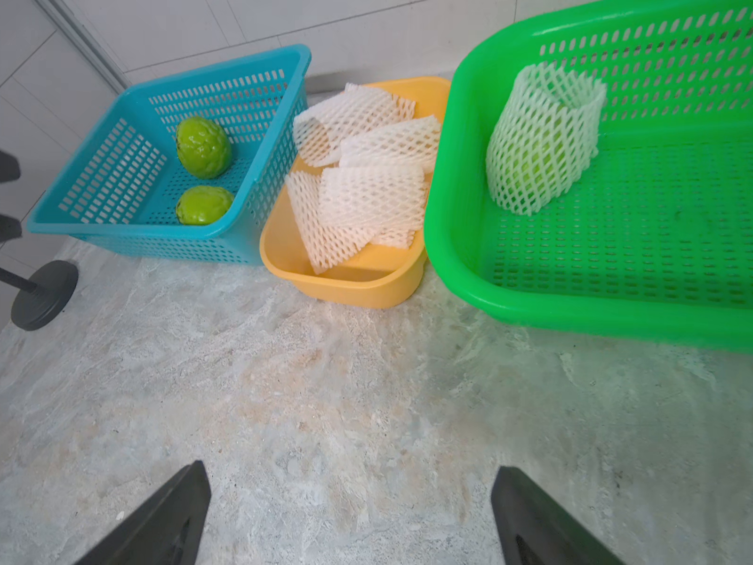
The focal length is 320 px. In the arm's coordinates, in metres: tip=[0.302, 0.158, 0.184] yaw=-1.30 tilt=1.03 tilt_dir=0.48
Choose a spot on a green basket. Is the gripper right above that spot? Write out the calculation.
Green basket: pixel (671, 252)
Spot straight below the gripper: (424, 492)
Gap right in the image ≈ 0.212 m
Gap up in the image ≈ 0.156 m
Image right, in the arm's axes = (cos(yaw), sin(yaw)) = (cos(-1.30), sin(-1.30)) = (0.267, -0.964)
Image up, in the arm's axes = (-sin(yaw), cos(yaw)) = (0.964, 0.267)
Move = gap right × image right + gap up × image up = 0.212 × (0.267, -0.964) + 0.156 × (0.964, 0.267) = (0.207, -0.163) m
New position = tip + move = (0.302, 0.158) + (0.207, -0.163) = (0.509, -0.005) m
Length of the move = √(0.207² + (-0.163)²) = 0.263 m
Lined up (within 0.02 m)? 0.263 ≥ 0.02, so no
